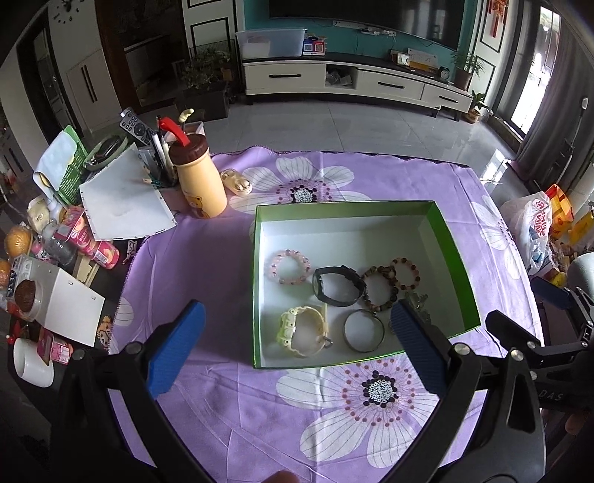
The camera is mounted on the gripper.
nearest to cam (the earbud case at (238, 182)|the black watch at (338, 285)):
The black watch.
lens-to-green box at (349, 206) distance:
0.313 meters.
Euclidean distance the green box at (349, 206) to the spot at pixel (408, 136):
1.456 meters.
